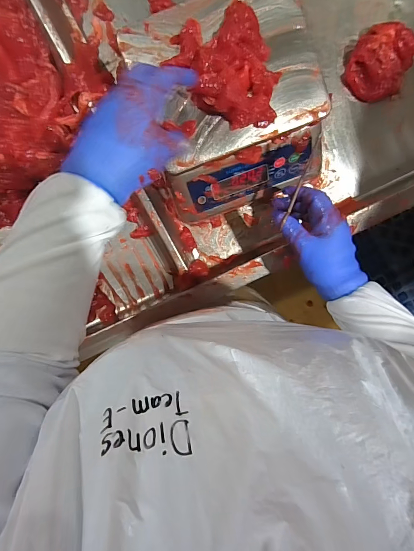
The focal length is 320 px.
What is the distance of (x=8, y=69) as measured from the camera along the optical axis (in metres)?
0.431

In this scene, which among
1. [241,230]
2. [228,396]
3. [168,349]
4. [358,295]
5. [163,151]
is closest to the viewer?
[228,396]

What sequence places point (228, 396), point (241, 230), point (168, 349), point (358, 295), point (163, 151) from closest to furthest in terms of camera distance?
point (228, 396)
point (168, 349)
point (163, 151)
point (358, 295)
point (241, 230)

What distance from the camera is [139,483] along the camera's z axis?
6.38 inches

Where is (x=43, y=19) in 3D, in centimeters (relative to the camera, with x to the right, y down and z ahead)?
(-23.3, -36.5, 41.2)

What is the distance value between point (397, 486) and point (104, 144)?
297mm

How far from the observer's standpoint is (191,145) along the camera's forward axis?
391 millimetres

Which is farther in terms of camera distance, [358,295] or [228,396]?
[358,295]

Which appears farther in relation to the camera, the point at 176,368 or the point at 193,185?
the point at 193,185

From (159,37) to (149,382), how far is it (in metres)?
0.392

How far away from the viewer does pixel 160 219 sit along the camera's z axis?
470 mm

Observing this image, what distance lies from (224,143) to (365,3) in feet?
1.174

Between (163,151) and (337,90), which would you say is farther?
(337,90)

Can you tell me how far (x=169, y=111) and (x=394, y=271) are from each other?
3.738 ft

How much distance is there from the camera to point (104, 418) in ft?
0.636

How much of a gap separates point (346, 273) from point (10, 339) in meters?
0.390

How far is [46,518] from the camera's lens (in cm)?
15.0

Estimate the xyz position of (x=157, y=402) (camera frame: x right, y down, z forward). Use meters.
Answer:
(-0.031, 0.077, 0.200)

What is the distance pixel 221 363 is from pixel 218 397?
3.0 cm

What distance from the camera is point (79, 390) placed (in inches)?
8.89

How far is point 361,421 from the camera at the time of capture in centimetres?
18.7

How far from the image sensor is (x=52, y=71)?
1.482 ft

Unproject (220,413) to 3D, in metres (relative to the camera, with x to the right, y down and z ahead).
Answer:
(0.007, 0.081, 0.196)
